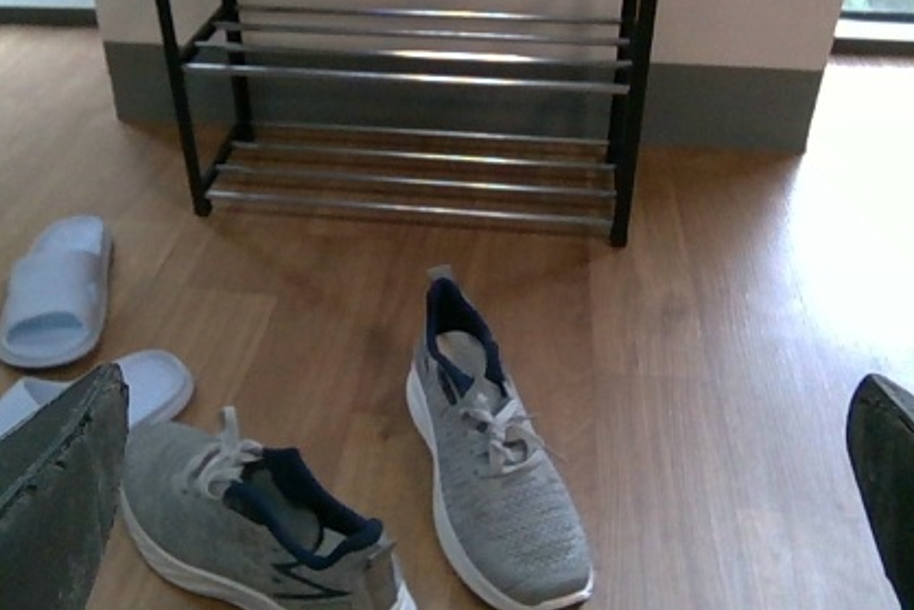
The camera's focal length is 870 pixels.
the slipper at (x=55, y=305) width across = 100 mm
